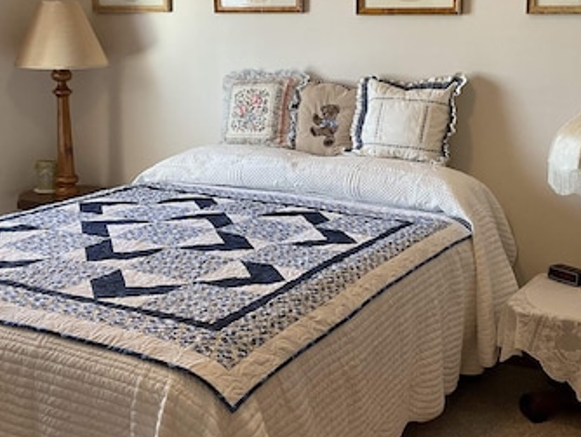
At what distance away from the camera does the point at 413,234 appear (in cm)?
266

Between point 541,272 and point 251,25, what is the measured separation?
157cm

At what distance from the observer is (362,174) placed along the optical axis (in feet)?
9.91

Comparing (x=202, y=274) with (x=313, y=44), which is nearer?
(x=202, y=274)

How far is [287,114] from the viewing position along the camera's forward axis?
3463 millimetres

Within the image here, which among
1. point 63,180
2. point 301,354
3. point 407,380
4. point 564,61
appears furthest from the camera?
point 63,180

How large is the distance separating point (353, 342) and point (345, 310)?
0.08 meters

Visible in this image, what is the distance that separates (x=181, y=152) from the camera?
389 cm

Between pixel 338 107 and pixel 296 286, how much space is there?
4.42 ft

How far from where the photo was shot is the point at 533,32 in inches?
119

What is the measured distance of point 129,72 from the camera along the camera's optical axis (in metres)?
3.98

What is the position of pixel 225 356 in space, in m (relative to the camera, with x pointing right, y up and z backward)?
(-0.13, -0.28, -1.79)

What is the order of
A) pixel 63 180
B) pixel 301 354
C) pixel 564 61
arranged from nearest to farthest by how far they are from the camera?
1. pixel 301 354
2. pixel 564 61
3. pixel 63 180

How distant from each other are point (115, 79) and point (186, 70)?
0.41 m

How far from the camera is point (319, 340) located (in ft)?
6.53

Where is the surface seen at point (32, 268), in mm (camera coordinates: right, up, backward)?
(-681, -131, -2303)

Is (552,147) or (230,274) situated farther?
(552,147)

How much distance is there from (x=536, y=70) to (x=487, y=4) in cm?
31

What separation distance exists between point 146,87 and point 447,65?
1.46 m

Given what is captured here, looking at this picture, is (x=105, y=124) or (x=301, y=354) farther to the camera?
(x=105, y=124)

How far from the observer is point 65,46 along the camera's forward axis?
3645 mm

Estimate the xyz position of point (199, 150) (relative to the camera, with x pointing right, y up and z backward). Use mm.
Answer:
(-368, 275, -3459)

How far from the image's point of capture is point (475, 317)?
112 inches
